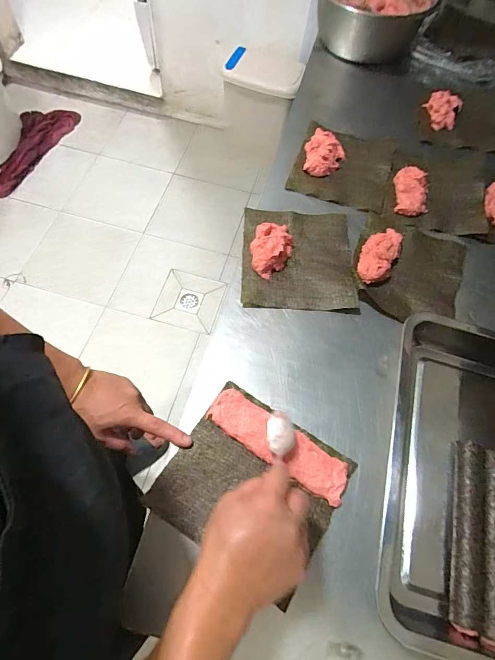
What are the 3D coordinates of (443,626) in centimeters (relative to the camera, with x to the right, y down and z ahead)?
(21.6, 32.6, 40.6)

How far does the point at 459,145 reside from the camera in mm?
787

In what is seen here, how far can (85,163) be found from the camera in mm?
1825

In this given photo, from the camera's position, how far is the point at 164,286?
4.957 feet

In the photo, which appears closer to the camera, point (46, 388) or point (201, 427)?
point (46, 388)

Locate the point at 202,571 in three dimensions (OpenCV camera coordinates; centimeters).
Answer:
(-3.8, 20.5, 31.3)

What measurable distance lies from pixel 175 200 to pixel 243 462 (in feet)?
5.12

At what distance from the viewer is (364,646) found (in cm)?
40.2

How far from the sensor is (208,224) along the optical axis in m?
1.77

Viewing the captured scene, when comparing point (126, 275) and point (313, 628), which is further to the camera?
point (126, 275)

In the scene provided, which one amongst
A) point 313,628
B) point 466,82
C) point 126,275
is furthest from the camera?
point 126,275

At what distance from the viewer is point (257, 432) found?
48.5 centimetres

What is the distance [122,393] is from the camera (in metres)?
0.49

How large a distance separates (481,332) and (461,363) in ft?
0.18

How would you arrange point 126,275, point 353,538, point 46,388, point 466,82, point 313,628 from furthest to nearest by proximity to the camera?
point 126,275, point 466,82, point 353,538, point 313,628, point 46,388

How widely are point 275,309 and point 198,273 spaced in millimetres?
1035

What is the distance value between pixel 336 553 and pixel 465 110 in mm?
1061

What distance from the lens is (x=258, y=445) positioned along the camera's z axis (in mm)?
480

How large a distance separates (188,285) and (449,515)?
1.25 m

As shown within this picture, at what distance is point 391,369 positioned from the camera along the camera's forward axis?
0.55 m

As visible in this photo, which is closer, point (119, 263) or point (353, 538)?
point (353, 538)

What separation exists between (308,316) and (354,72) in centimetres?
74.7

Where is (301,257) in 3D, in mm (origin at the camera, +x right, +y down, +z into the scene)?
(91, -123, 624)
